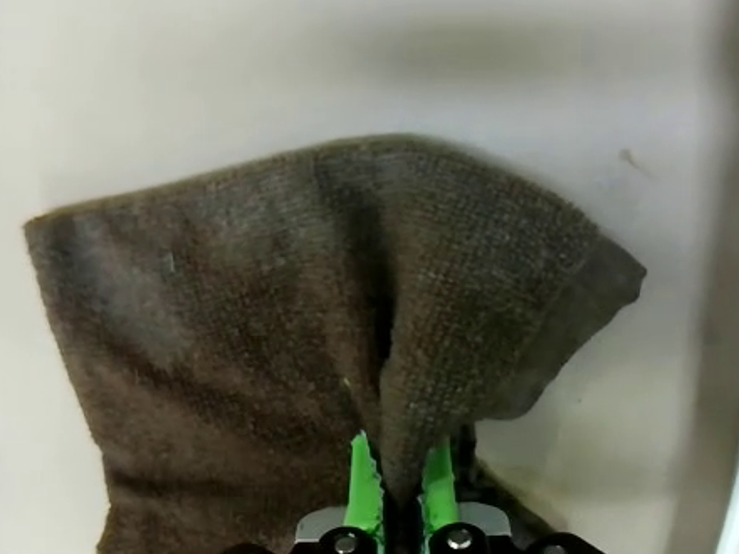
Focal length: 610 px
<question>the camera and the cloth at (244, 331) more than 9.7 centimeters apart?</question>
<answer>yep</answer>
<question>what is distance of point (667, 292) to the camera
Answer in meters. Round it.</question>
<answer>about 0.14 meters</answer>
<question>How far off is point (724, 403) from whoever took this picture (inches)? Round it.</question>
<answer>about 6 inches</answer>
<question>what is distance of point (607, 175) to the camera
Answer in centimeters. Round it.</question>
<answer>about 14 centimeters</answer>
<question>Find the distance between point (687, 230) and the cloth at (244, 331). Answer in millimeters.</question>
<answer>about 113 millimeters</answer>
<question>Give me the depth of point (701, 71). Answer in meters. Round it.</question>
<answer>about 0.13 meters</answer>
